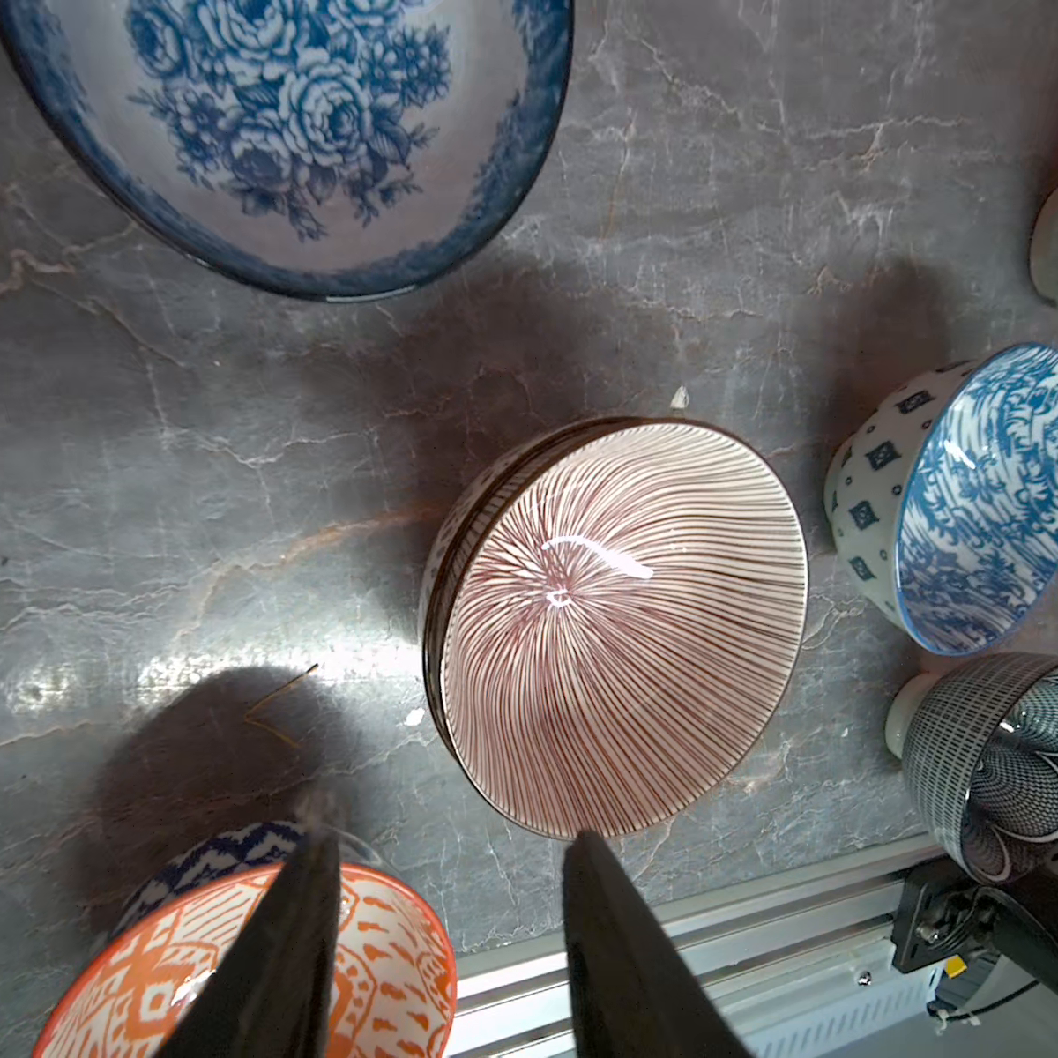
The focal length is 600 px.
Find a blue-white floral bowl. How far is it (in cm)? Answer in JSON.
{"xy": [324, 141], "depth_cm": 16.7}
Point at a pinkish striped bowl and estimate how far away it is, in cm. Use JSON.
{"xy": [617, 567], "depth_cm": 20.8}
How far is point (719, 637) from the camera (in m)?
0.195
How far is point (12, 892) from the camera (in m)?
0.189
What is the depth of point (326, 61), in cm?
16.3
